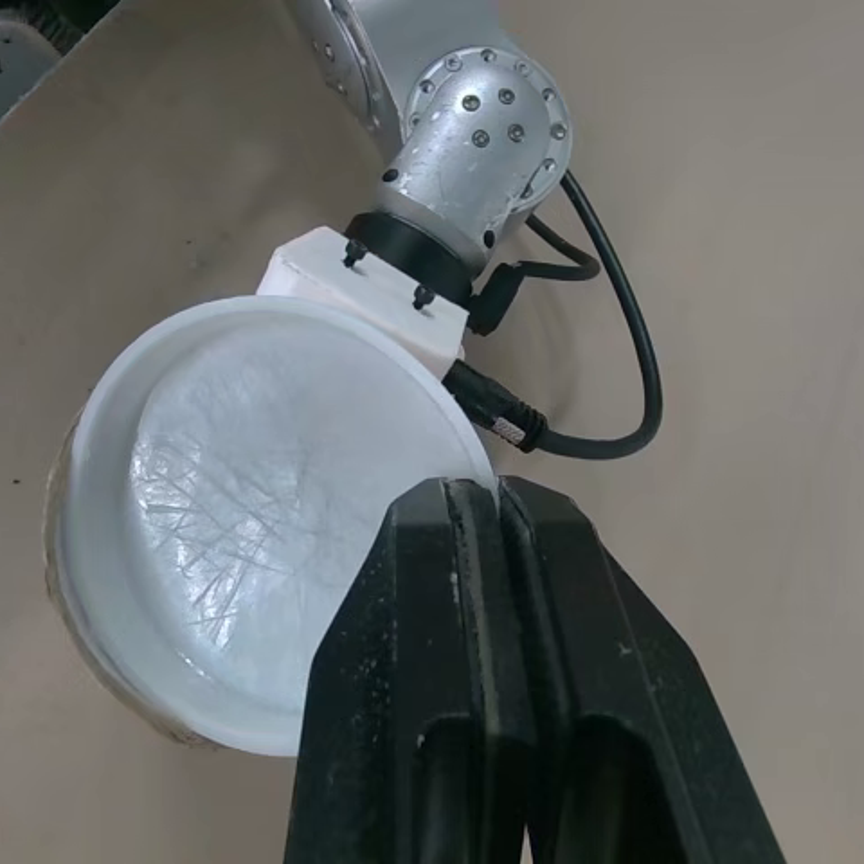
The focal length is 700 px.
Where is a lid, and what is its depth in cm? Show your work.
Position in the image: (270, 504)
Edge pixels: (110, 684), (376, 329)
Span in the image = √((376 - 110)² + (684 - 329)²) = 444 px
Physical span ≈ 6.8 cm
Distance = focal length · physical span / span in the image = 700 · 6.8 / 444 = 10.7 cm
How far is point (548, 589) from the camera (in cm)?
6.6
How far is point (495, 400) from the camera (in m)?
0.194
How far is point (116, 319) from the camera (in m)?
0.246
